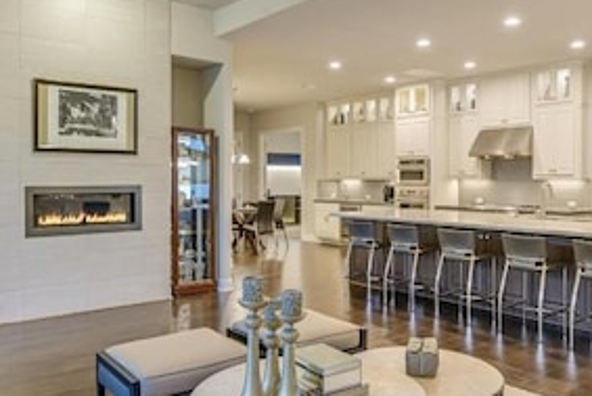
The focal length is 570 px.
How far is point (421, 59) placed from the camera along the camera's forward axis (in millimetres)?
7485

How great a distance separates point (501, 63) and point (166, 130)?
15.1 feet

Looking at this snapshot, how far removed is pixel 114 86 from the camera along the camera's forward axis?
5658mm

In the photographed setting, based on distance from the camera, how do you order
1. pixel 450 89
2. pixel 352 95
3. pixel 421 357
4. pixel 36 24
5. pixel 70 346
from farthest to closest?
1. pixel 352 95
2. pixel 450 89
3. pixel 36 24
4. pixel 70 346
5. pixel 421 357

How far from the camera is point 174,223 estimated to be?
20.5 ft

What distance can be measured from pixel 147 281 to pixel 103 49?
2333 mm

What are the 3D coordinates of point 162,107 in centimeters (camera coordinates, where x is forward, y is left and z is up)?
(598, 137, 94)

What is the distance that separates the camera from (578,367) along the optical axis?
3.71 m

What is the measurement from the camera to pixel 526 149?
7.74m

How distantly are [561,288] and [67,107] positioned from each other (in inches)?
186

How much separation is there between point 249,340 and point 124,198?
4.23m

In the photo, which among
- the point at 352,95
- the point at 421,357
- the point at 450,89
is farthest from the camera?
the point at 352,95

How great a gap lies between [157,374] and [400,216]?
12.5 feet

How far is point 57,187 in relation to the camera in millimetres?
5394

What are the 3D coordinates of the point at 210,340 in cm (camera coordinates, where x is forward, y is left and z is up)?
(300, 43, -73)

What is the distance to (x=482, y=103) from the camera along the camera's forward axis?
27.7 feet

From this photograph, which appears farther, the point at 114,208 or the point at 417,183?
the point at 417,183

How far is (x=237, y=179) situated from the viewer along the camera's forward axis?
46.5 ft

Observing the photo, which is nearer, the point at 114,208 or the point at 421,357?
the point at 421,357

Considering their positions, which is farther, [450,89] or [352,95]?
[352,95]

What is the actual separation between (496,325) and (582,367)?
1042 mm

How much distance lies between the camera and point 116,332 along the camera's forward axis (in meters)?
4.77

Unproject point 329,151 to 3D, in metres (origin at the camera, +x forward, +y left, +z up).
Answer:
(11.46, -0.71, 0.94)
